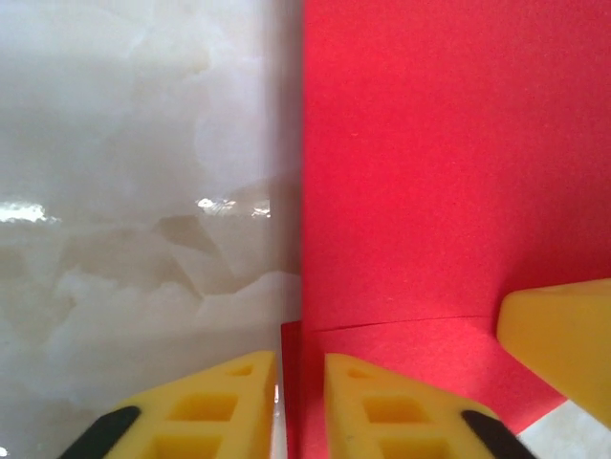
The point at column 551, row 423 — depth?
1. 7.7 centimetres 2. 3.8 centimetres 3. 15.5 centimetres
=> 3
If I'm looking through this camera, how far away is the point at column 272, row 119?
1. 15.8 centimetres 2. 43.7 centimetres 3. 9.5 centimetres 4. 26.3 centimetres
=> 3
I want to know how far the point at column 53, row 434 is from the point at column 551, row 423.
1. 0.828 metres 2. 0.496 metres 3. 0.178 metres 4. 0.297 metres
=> 3
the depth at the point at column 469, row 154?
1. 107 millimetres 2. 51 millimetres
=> 1
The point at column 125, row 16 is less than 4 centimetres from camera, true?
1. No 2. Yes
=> 1
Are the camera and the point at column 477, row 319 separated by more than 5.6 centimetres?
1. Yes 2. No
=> 1
